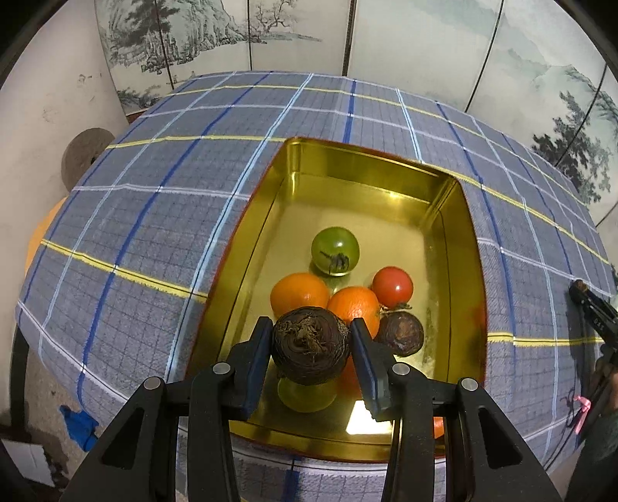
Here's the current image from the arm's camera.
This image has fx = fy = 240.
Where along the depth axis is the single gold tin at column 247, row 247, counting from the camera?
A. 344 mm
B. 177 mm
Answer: B. 177 mm
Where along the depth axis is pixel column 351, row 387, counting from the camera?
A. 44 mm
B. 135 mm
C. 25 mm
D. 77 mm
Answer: B. 135 mm
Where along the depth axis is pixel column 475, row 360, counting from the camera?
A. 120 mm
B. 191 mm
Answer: A. 120 mm
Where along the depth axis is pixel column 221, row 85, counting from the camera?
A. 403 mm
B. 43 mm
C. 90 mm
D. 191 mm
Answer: A. 403 mm
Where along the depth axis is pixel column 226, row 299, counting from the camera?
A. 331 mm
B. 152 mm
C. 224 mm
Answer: B. 152 mm
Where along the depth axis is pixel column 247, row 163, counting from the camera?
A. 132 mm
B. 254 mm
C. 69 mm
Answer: B. 254 mm
